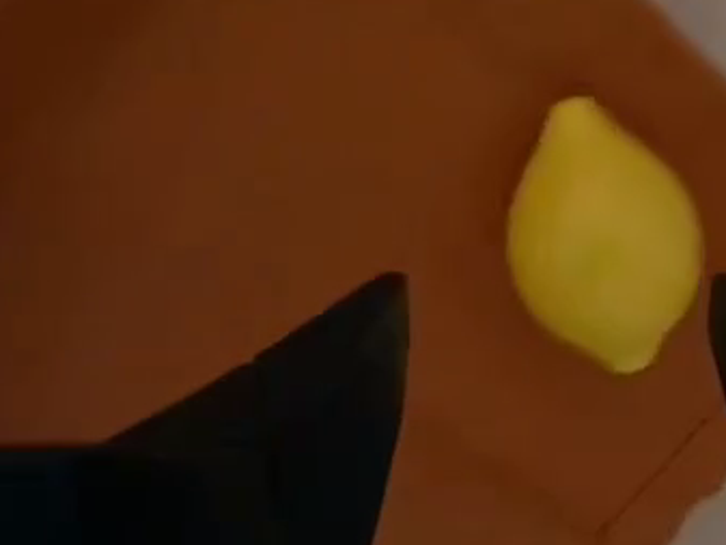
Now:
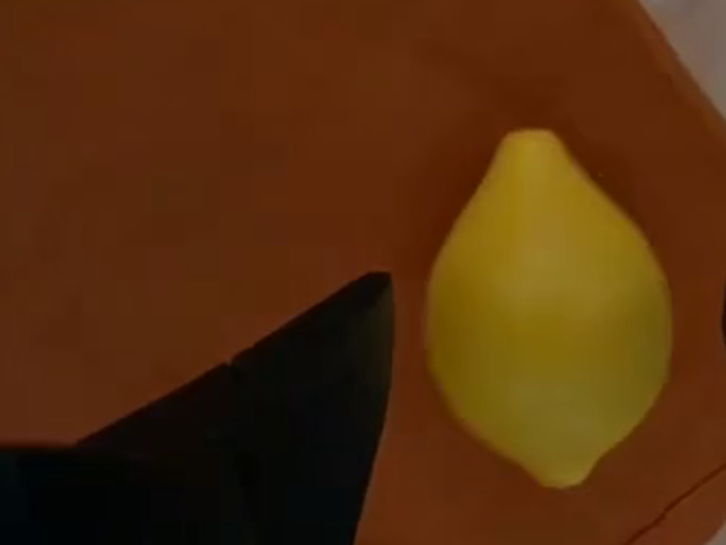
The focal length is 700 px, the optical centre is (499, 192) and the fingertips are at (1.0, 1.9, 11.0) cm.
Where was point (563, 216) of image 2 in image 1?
[604, 160]
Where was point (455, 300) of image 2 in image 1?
[530, 231]
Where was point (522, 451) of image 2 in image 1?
[594, 349]
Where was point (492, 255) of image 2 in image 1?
[552, 199]
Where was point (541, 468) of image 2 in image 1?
[611, 355]
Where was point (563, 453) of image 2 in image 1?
[628, 340]
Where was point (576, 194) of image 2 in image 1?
[612, 143]
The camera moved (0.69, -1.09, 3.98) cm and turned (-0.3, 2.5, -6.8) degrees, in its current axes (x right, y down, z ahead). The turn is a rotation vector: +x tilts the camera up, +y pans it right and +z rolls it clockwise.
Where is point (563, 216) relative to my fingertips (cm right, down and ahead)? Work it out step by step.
In image 1: (604, 160)
Lens distortion: small
Without the rotation = (604, 160) rotated by (0.3, -2.5, 6.8) degrees = (576, 167)
Parallax in y = 167 - 216 = -49 px
Pixels from centre = 167 - 192 = -25 px
Depth = (focal length × move down - pixels from centre × move ahead) / parallax = (700 × (-1.09) - (-25) × 3.98) / (-49) = (-763 - (-99.5)) / (-49) = -663.5 / (-49) = 13.5 cm
Right of the camera = (x - centre x) × depth / focal length = (563 - 499) × 13.5 / 700 = 1.2 cm
Down from the camera = (y - centre y) × depth / focal length = (216 - 192) × 13.5 / 700 = 0.5 cm
Offset = (right, down, depth) - fingertips = (1.2, 0.5, 13.5) - (1.0, 1.9, 11.0) = (0.2, -1.4, 2.5) cm
Would the fingertips close on that exact spot? no
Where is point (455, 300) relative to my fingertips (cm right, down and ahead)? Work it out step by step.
In image 1: (530, 231)
Lens distortion: small
Without the rotation = (530, 231) rotated by (0.3, -2.5, 6.8) degrees = (495, 229)
Parallax in y = 229 - 300 = -71 px
Pixels from centre = 229 - 192 = 37 px
Depth = (focal length × move down - pixels from centre × move ahead) / parallax = (700 × (-1.09) - 37 × 3.98) / (-71) = (-763 - 147.26) / (-71) = -910.26 / (-71) = 12.8 cm
Right of the camera = (x - centre x) × depth / focal length = (455 - 499) × 12.8 / 700 = -0.8 cm
Down from the camera = (y - centre y) × depth / focal length = (300 - 192) × 12.8 / 700 = 2.0 cm
Offset = (right, down, depth) - fingertips = (-0.8, 2.0, 12.8) - (1.0, 1.9, 11.0) = (-1.8, 0.1, 1.8) cm
Would the fingertips close on that exact spot? no
